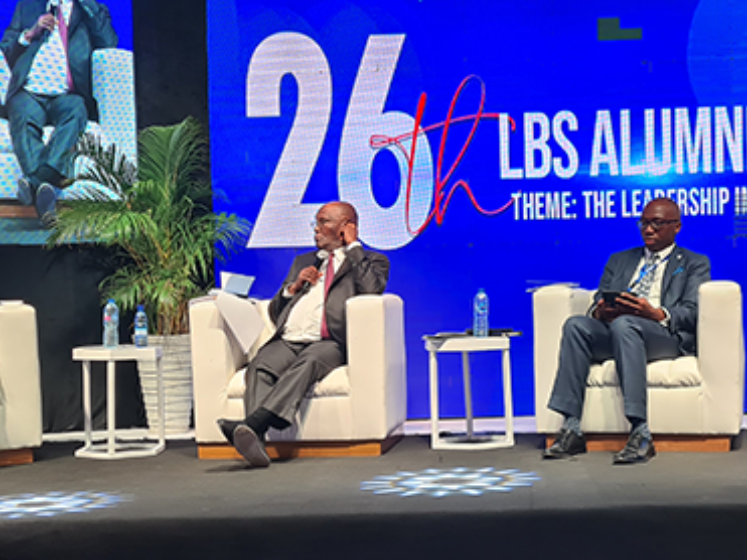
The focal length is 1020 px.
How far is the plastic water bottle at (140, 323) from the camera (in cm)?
505.1
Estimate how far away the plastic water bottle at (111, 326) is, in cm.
502.3
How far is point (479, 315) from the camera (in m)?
4.773
